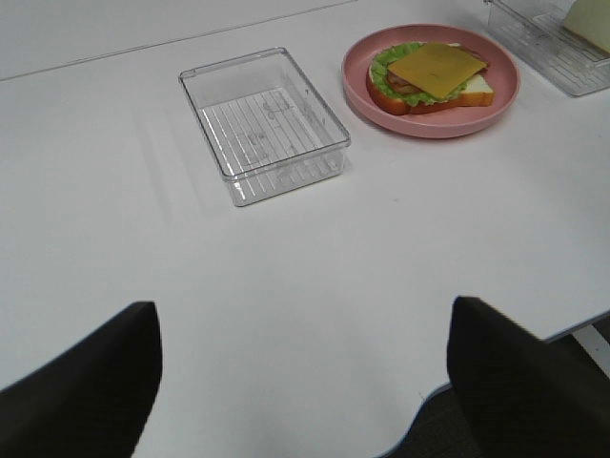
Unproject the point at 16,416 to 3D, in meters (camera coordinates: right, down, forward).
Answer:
(-0.042, 0.031, 0.070)

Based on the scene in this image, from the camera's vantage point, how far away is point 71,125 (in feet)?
1.849

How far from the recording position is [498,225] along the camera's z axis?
0.450m

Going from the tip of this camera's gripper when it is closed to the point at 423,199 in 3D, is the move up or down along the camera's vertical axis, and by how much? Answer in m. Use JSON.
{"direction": "up", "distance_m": 0.040}

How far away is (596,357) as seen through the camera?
108.4cm

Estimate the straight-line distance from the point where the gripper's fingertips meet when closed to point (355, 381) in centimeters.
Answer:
25.8

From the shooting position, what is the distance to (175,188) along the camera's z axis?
49.3 centimetres

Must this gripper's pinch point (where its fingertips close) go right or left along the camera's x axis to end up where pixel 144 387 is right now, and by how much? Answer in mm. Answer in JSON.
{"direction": "left", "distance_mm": 36}

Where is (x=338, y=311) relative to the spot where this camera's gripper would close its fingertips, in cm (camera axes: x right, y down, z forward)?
(3.0, 5.5, 27.3)

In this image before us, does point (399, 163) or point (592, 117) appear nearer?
point (399, 163)

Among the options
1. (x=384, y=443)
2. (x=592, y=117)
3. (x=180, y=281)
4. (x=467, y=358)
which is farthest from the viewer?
(x=592, y=117)

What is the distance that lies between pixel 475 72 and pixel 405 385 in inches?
14.88

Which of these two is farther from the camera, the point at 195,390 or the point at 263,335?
the point at 263,335

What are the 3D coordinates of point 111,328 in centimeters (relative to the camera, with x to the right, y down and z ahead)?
(-4.0, 2.5, 9.9)

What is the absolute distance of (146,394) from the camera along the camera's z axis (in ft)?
0.360

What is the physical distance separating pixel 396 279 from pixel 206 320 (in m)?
0.167

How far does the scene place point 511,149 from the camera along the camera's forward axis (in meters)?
0.518

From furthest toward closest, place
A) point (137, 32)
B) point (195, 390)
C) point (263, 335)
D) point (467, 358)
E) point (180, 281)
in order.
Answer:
point (137, 32) → point (180, 281) → point (263, 335) → point (195, 390) → point (467, 358)

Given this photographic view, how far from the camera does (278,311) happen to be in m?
0.395

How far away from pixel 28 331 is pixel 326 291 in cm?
24.8

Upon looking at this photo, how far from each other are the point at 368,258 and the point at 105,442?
0.353 metres

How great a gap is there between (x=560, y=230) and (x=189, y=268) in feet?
1.135

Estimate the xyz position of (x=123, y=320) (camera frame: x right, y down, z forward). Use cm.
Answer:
(-3.9, 2.4, 10.3)

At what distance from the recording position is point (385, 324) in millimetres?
385

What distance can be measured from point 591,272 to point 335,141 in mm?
269

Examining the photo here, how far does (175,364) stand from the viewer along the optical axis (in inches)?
14.47

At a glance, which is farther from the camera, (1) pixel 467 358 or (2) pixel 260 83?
(2) pixel 260 83
